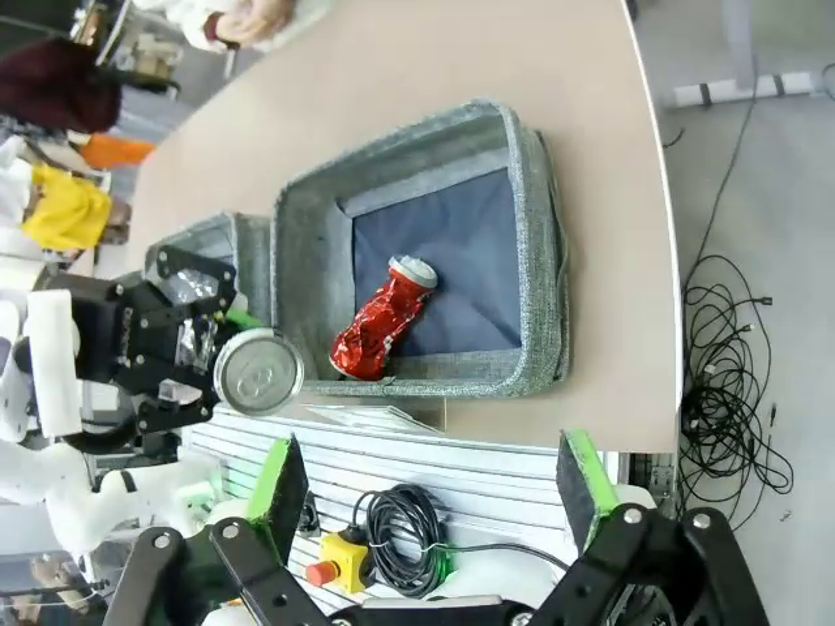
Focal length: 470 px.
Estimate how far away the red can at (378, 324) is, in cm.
43.9
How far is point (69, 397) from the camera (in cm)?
20.6
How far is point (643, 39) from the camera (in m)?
1.057
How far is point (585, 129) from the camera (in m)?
0.371
